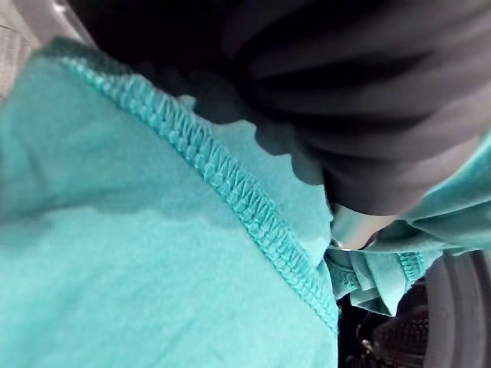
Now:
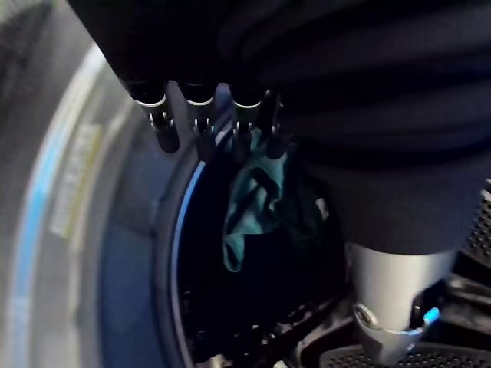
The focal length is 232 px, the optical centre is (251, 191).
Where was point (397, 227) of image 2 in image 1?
on the gripper
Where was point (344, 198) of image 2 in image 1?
on the gripper
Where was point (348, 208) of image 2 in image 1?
on the gripper
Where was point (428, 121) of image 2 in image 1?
on the gripper
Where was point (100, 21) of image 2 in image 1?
on the gripper
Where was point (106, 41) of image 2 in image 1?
on the gripper
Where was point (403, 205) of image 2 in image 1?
on the gripper
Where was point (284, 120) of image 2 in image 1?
on the gripper
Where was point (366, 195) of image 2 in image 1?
on the gripper
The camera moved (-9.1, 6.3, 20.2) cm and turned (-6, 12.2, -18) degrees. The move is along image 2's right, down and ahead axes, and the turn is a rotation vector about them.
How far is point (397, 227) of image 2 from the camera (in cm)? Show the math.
In image 1: it moves with the camera, so can't triangulate
Depth by eye ≈ 6.2 cm
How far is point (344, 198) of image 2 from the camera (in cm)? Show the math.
In image 1: it moves with the camera, so can't triangulate
Depth by eye ≈ 6.8 cm
